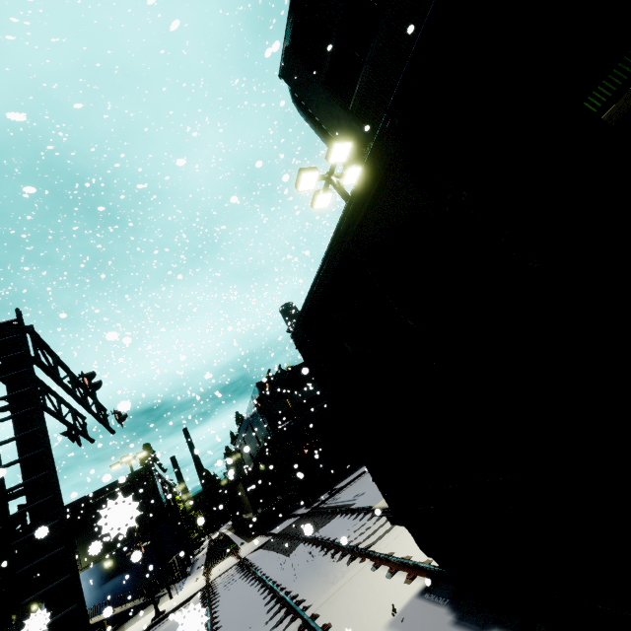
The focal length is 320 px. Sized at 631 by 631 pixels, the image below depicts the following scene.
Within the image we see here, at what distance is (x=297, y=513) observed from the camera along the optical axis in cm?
2409

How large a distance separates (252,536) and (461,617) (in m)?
28.2

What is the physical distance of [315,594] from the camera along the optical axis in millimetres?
8195

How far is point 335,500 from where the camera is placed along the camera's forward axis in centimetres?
2112

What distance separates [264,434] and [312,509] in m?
13.1

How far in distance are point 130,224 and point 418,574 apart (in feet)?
51.8

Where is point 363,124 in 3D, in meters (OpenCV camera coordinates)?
(1.46, -5.83, 9.65)

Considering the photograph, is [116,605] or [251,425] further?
[251,425]

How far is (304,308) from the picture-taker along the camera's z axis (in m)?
5.41

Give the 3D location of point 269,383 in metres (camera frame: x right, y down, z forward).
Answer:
(-2.90, 4.27, 19.94)

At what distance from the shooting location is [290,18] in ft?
34.9

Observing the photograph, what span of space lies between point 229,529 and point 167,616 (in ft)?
155

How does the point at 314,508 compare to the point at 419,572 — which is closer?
the point at 419,572

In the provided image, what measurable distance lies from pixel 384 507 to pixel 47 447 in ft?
22.1

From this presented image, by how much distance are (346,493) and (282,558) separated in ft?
25.3

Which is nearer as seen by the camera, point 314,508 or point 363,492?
point 363,492

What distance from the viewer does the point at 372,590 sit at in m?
6.46

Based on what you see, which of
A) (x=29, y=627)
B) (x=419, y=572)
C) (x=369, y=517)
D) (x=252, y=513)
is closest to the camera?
(x=29, y=627)

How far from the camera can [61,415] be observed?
10688 millimetres

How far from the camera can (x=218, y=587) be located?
16.2 m

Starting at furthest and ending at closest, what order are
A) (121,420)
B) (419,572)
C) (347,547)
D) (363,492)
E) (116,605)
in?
(116,605), (363,492), (121,420), (347,547), (419,572)

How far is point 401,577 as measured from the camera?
6.26 metres

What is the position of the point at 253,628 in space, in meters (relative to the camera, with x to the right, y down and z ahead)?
(-1.65, 8.38, 8.45)
